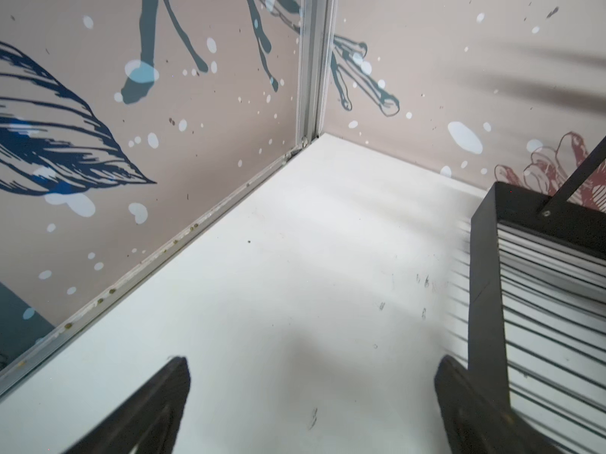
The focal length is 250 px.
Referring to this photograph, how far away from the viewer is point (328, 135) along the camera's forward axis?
0.473 meters

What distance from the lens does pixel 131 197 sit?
0.279 m

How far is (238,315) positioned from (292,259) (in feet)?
0.255

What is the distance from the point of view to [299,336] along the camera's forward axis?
0.727 ft

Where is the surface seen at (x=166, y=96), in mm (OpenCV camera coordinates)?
(-142, -128, 268)

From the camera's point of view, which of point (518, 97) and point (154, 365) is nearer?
point (154, 365)

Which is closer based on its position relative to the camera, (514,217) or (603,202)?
(514,217)

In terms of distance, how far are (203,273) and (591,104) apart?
509 millimetres

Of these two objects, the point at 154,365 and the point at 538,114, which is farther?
the point at 538,114

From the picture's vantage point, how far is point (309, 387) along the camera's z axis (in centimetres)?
19.6

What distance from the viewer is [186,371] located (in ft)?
0.314

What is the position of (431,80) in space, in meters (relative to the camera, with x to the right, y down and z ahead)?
(0.201, -0.213, 0.385)

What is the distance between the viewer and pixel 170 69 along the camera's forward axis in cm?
26.1

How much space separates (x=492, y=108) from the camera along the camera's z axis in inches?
14.40

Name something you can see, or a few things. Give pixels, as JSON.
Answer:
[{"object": "rack", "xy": [487, 275]}]

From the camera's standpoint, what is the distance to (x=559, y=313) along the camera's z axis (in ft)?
0.807

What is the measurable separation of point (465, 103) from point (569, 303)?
11.06 inches

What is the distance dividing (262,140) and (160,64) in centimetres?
19.9
